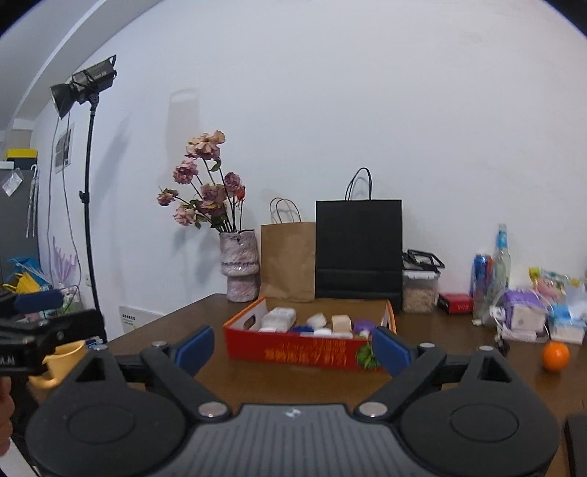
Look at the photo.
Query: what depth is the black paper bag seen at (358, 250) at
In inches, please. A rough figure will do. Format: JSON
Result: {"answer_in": 30}
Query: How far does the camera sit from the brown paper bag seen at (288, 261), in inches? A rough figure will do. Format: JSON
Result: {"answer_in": 35}
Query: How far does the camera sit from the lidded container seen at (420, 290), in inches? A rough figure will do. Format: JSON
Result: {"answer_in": 28}
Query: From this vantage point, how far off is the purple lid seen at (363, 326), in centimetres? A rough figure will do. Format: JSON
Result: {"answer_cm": 62}
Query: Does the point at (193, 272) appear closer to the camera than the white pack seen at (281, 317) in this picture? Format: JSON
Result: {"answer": false}
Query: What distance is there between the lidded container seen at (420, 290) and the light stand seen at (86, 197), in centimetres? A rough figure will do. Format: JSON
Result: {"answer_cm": 124}
